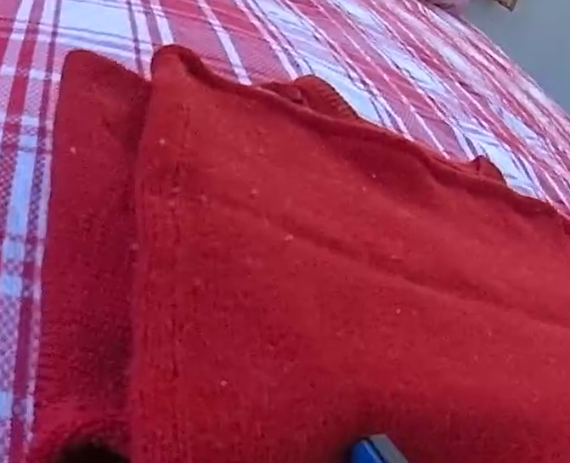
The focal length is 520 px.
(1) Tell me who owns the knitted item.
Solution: The photo can't show that.
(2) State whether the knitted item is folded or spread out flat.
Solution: The knitted item is folded.
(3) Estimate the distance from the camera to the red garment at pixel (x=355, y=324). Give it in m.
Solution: 0.135
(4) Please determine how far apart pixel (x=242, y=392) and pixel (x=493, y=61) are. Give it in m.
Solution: 1.021
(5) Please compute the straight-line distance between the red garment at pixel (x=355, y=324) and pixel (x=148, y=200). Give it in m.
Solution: 0.063
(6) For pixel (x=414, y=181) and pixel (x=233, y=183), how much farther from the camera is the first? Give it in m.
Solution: 0.095
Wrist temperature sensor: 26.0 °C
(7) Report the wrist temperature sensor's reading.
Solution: 26.0 °C
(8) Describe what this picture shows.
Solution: A red knitted garment lies on a red, white and pink plaid cloth, with a blue and grey object partly in view at the bottom edge.
